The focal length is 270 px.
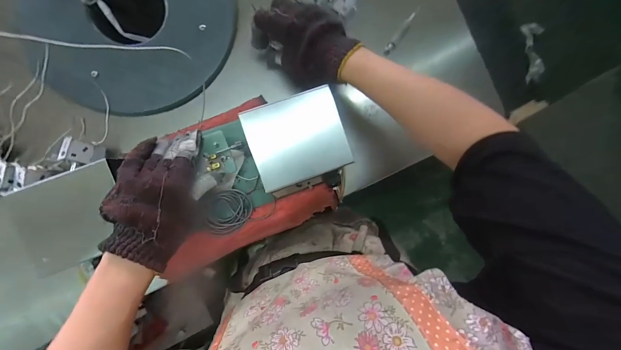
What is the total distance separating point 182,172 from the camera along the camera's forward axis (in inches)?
12.56

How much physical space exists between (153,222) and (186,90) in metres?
0.241

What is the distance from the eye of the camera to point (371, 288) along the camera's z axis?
23.2cm

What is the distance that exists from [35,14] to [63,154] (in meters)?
0.236

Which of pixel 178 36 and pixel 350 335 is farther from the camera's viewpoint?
pixel 178 36

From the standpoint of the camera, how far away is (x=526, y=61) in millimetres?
738

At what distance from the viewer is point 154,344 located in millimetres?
1072

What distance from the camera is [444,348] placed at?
181 mm

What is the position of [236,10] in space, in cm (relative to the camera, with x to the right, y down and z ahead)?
(-11.7, -26.0, 42.7)

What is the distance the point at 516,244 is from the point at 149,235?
0.348 m

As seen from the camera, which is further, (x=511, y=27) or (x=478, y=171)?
(x=511, y=27)

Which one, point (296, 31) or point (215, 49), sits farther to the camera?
point (215, 49)

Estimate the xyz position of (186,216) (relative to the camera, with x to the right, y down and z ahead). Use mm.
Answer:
(-151, 51, 328)

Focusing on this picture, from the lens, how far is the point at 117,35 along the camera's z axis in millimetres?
421

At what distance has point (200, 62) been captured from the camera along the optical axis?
16.92 inches

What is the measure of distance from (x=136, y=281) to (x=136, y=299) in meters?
0.020

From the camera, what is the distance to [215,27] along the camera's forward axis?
0.427 meters

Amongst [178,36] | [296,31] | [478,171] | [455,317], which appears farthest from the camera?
[178,36]

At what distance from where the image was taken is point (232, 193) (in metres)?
0.420

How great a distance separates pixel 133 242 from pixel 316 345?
21.5 cm

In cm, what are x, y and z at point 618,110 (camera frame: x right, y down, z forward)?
(96.9, -20.3, 85.0)

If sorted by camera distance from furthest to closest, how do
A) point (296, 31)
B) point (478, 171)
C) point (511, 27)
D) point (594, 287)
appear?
1. point (511, 27)
2. point (296, 31)
3. point (478, 171)
4. point (594, 287)

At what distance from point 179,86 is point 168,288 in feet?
3.488
